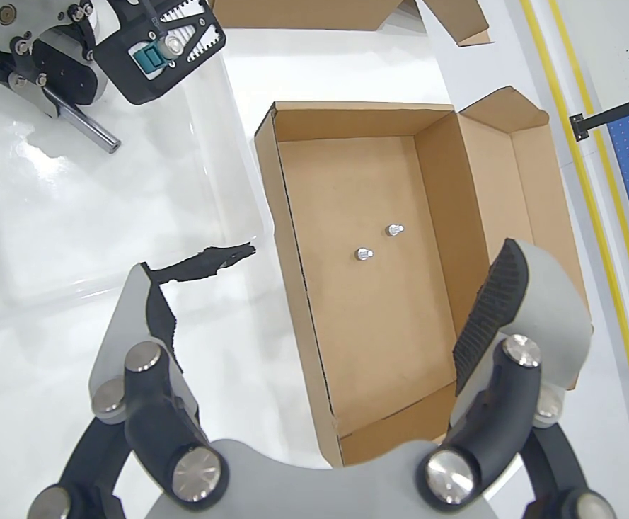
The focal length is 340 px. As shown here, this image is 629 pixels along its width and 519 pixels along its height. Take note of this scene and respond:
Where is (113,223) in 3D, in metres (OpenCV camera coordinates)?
(-0.165, -0.028, 0.283)

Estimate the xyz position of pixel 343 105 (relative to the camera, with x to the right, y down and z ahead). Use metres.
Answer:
(0.025, -0.137, 0.294)

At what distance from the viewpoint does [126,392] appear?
8.1cm

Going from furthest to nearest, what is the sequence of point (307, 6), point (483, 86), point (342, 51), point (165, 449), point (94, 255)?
point (483, 86)
point (342, 51)
point (307, 6)
point (94, 255)
point (165, 449)

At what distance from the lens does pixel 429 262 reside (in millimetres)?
412

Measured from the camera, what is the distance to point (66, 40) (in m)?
0.214

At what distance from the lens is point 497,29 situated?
140.3 cm

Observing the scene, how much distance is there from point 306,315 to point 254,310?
2.20 inches

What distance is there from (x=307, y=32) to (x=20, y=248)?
1.102ft

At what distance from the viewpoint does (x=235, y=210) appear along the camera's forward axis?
0.990 feet

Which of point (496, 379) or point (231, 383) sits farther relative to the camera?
point (231, 383)

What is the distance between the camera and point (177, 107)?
301 millimetres

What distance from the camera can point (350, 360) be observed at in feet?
1.182

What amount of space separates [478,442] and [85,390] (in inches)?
11.81

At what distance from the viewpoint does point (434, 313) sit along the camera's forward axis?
0.412 metres

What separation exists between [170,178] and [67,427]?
0.670 ft

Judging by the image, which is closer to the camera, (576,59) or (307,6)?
(307,6)

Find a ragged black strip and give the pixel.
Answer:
(204,260)
